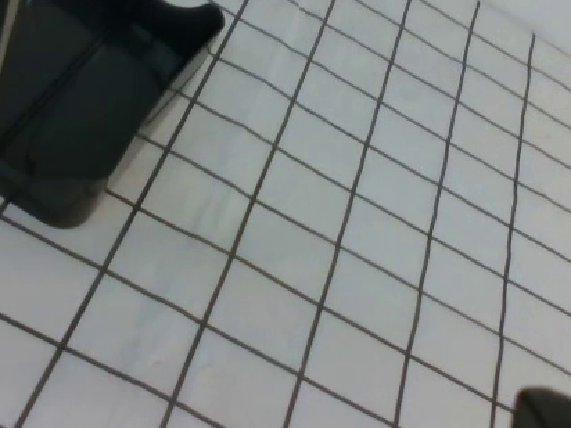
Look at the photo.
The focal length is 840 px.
**Question:** I'd like the distance from the camera to the rack at pixel (76, 137).
**Answer:** Somewhere near 38.5 cm.

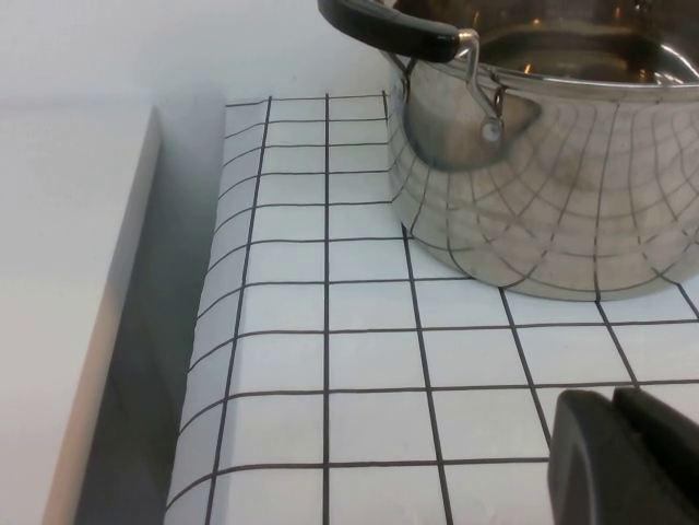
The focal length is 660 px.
**Question:** I'd like the distance from the camera to the pot at pixel (557, 164).
**Answer:** Somewhere near 30.8 cm.

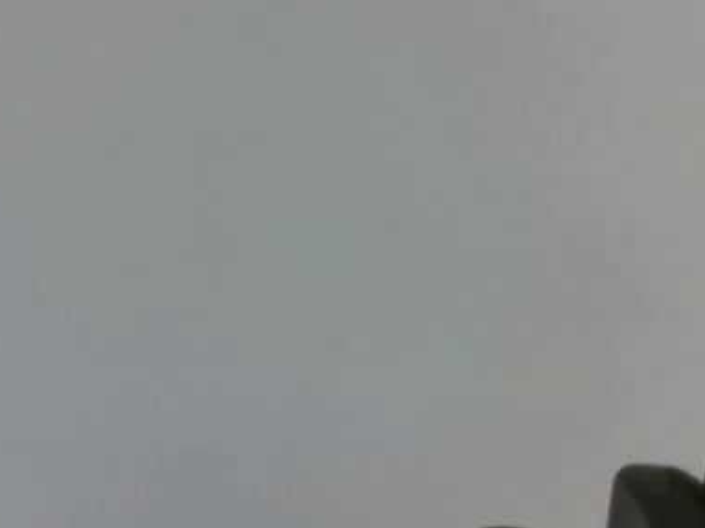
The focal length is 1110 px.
**Question:** I'd like the distance from the camera to the surface at (293, 488).
**Answer:** Somewhere near 61.7 cm.

